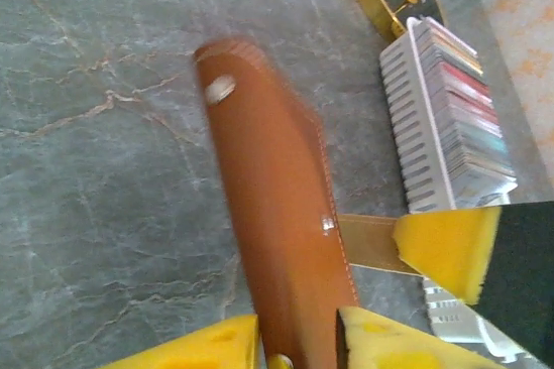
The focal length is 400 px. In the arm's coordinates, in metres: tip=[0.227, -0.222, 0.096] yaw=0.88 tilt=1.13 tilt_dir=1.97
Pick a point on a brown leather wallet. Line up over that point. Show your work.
Brown leather wallet: at (266, 134)
Going straight down, the gripper lands at: (300, 330)
Error right in the image ≈ -0.020 m
Error up in the image ≈ 0.042 m
Image right, in the arm's axes = (cos(yaw), sin(yaw)) = (cos(0.88), sin(0.88)) = (0.637, 0.771)
Image up, in the arm's axes = (-sin(yaw), cos(yaw)) = (-0.771, 0.637)
Move = error right * image right + error up * image up = -0.020 * (0.637, 0.771) + 0.042 * (-0.771, 0.637) = (-0.045, 0.011) m
Target = tip + move = (0.227, -0.222) + (-0.045, 0.011) = (0.182, -0.211) m
Length of the move = sqrt((-0.045)^2 + 0.011^2) = 0.046 m
Lined up before moving (within 0.02 m)? 0.046 >= 0.02, so no
